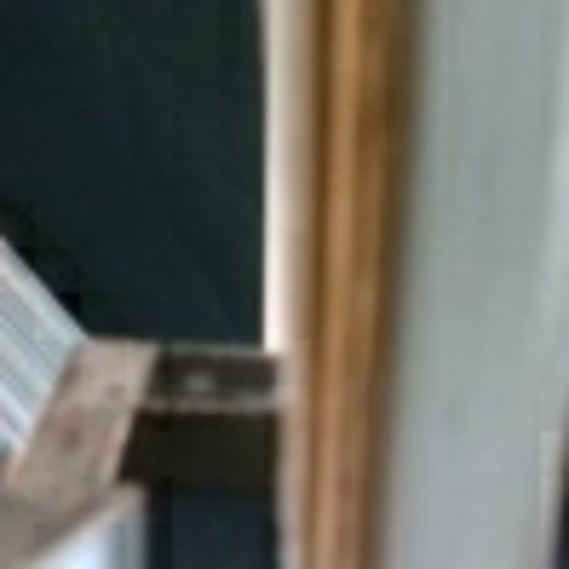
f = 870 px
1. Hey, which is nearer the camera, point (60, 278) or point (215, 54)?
point (215, 54)
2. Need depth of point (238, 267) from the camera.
around 0.591 metres
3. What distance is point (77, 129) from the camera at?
around 0.570 metres
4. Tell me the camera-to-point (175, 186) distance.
around 0.571 metres
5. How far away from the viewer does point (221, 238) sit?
around 0.582 metres
